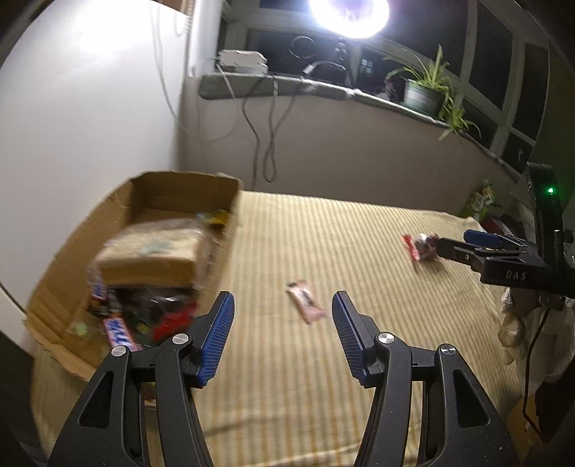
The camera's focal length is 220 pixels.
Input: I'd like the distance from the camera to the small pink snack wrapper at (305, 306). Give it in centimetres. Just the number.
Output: 22.1
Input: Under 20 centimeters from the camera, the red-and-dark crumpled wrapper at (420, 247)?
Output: no
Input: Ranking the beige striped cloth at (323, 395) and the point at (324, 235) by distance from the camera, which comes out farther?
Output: point at (324, 235)
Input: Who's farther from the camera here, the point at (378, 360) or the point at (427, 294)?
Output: point at (427, 294)
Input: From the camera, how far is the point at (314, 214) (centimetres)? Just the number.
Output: 34.2
